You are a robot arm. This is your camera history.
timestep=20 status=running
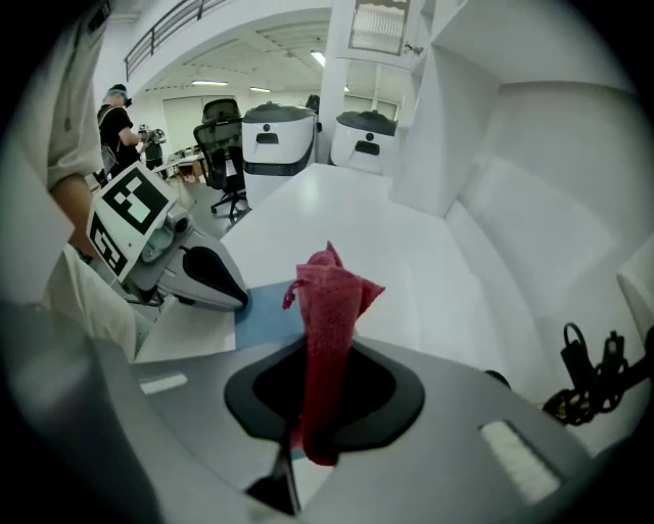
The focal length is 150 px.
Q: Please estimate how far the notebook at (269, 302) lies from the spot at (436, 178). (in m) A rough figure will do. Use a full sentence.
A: The distance from the notebook at (269, 302) to the spot at (436, 178) is 0.56m.
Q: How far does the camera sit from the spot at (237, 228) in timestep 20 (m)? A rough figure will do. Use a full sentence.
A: The spot at (237, 228) in timestep 20 lies at roughly 0.30m from the camera.
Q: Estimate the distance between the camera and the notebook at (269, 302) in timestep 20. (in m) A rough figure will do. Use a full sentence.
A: The notebook at (269, 302) in timestep 20 is at a depth of 0.20m.
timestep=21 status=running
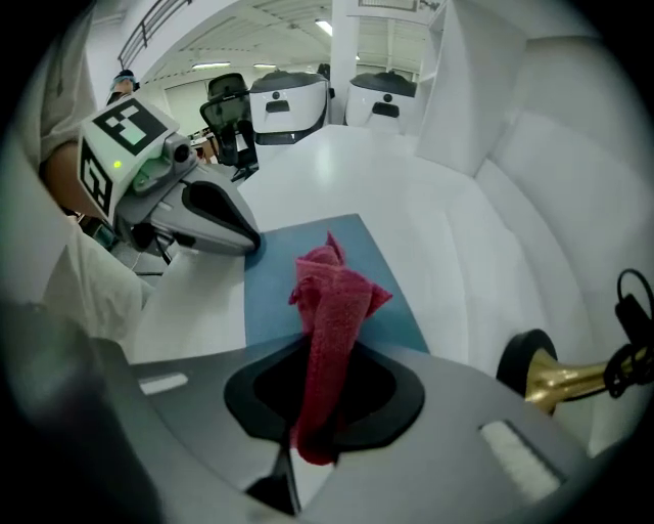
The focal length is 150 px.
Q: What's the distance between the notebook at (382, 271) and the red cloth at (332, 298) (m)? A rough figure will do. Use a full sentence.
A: The estimated distance from the red cloth at (332, 298) to the notebook at (382, 271) is 0.08m.
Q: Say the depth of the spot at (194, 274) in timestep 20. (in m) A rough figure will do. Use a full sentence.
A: The estimated depth of the spot at (194, 274) in timestep 20 from the camera is 0.14m.
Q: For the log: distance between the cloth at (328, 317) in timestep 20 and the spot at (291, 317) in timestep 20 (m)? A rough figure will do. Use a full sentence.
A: distance from the cloth at (328, 317) in timestep 20 to the spot at (291, 317) in timestep 20 is roughly 0.12m
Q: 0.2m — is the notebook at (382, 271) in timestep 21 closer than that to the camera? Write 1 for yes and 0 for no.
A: 1
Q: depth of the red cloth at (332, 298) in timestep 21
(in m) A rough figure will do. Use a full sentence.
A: The range from the camera to the red cloth at (332, 298) in timestep 21 is 0.09m.
